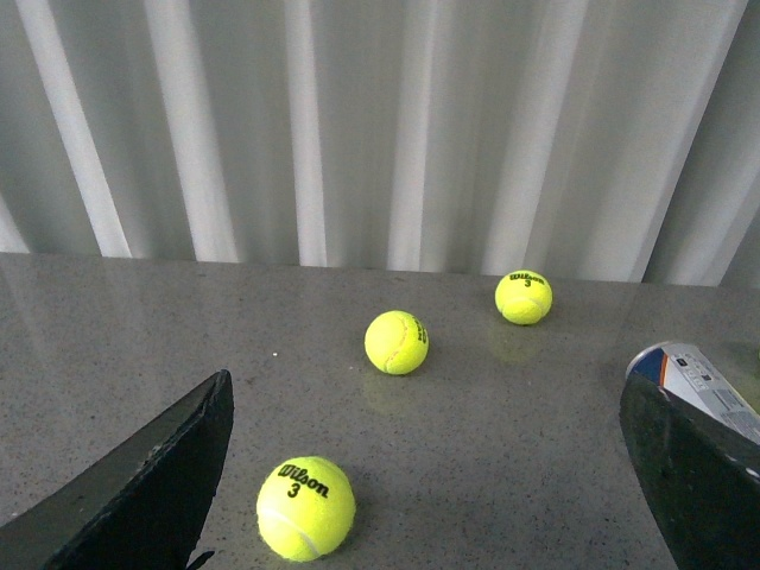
How far forward until the jaws are level with the ball at 306,507 in cm? 11.8 cm.
In the image from the wrist camera, what shift lines the gripper up on the ball at 306,507 in cm? 5.6 cm left, 20.5 cm down.
